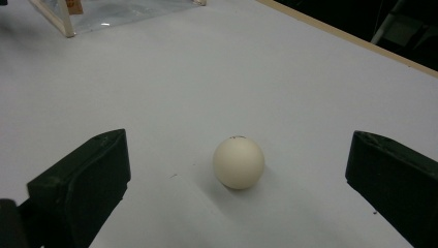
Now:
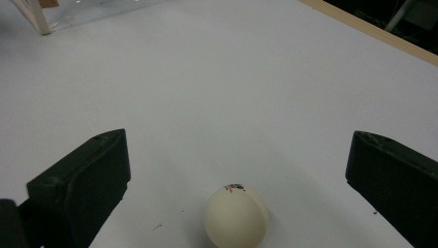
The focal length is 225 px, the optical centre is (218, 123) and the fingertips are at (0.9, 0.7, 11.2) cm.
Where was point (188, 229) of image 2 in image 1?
[199, 177]
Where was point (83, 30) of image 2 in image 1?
[101, 34]
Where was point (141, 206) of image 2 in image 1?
[158, 161]
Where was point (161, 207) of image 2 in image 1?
[176, 161]
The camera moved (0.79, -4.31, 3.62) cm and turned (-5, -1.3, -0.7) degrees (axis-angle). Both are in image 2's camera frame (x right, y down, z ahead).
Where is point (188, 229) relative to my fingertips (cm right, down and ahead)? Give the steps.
In image 1: (199, 177)
Lens distortion: small
Corrected for the turn = (199, 177) rotated by (5, 1.3, 0.7) degrees = (204, 156)
Shift in y = 156 - 229 = -73 px
Pixels from centre = 156 - 123 = 33 px
Depth = (focal length * move down - pixels from centre * move ahead) / shift = (225 * (-4.31) - 33 * 3.62) / (-73) = (-969.75 - 119.46) / (-73) = -1089.21 / (-73) = 14.9 cm
Right of the camera = (x - centre x) * depth / focal length = (188 - 218) * 14.9 / 225 = -2.0 cm
Down from the camera = (y - centre y) * depth / focal length = (229 - 123) * 14.9 / 225 = 7.0 cm
Offset = (right, down, depth) - fingertips = (-2.0, 7.0, 14.9) - (0.9, 0.7, 11.2) = (-2.9, 6.3, 3.7) cm
If I closed now, would that point be between the fingertips? no
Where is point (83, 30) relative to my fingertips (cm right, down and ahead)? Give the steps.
In image 1: (101, 34)
Lens distortion: small
Corrected for the turn = (101, 34) rotated by (5, 1.3, 0.7) degrees = (104, 10)
Shift in x = 104 - 83 = 21 px
Pixels from centre = 104 - 218 = -114 px
Depth = (focal length * move right - pixels from centre * move ahead) / shift = (225 * 0.79 - (-114) * 3.62) / 21 = (177.75 - (-412.68)) / 21 = 590.43 / 21 = 28.1 cm
Right of the camera ~ -17.1 cm
Down from the camera ~ -11.7 cm
Offset = (right, down, depth) - fingertips = (-17.1, -11.7, 28.1) - (0.9, 0.7, 11.2) = (-18.0, -12.4, 16.9) cm
If I closed now, would that point be between the fingertips? no
